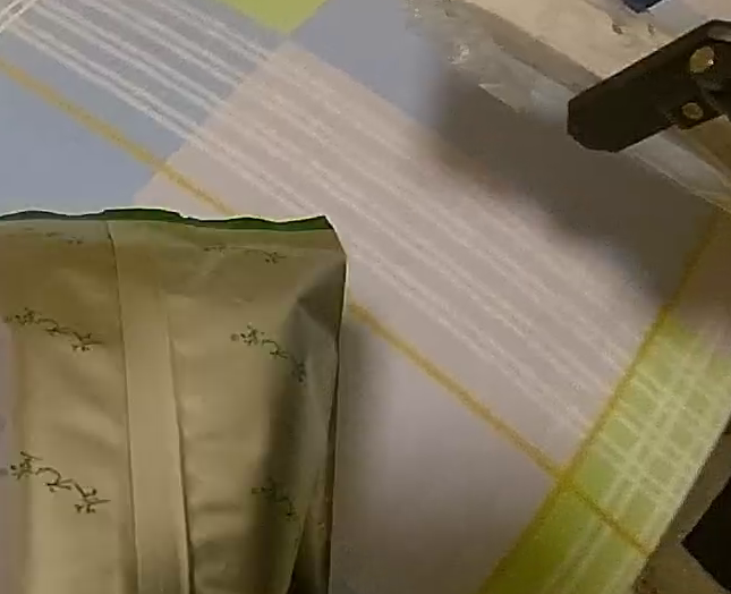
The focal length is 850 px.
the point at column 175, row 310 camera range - 4 inches.
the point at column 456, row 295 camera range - 11 inches.
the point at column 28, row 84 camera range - 12 inches.
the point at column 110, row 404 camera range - 4 inches.
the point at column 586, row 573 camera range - 10 inches.
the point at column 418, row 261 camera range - 11 inches.
